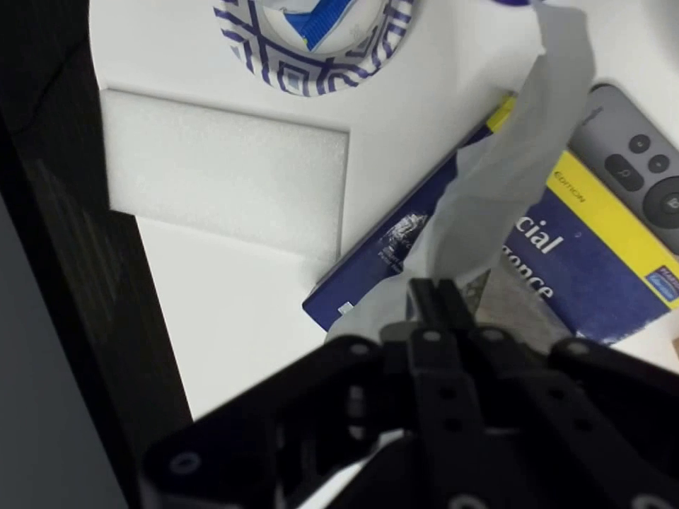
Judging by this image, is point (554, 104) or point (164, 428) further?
point (164, 428)

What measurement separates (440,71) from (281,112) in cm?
13.3

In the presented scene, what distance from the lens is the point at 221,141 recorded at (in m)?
0.452

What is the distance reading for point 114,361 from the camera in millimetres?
1858

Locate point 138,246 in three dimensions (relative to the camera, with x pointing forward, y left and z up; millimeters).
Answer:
(1602, 620, 25)

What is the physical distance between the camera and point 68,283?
1757 millimetres

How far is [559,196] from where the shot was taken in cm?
35.4

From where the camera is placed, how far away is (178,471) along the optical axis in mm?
83

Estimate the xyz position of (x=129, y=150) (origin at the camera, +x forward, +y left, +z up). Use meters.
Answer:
(0.482, 0.195, 0.096)

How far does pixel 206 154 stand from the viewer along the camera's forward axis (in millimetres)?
461

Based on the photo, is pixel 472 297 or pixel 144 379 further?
pixel 144 379

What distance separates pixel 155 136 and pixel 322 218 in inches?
6.65

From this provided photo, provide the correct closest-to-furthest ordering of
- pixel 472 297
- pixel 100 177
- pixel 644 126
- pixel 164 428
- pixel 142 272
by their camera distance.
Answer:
pixel 472 297 < pixel 644 126 < pixel 100 177 < pixel 142 272 < pixel 164 428

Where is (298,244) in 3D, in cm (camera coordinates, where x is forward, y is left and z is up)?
(47.1, 3.7, 0.9)

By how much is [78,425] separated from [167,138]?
170.9 cm

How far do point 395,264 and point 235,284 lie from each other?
0.187 m

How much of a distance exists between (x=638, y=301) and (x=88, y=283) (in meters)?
1.723

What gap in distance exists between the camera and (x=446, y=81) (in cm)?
38.5

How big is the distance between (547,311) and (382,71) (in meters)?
0.215

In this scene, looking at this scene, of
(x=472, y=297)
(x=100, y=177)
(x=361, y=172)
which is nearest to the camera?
(x=472, y=297)

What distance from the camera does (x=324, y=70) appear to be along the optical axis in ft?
1.263

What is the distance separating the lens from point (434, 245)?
17.8 centimetres

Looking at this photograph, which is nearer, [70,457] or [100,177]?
[100,177]
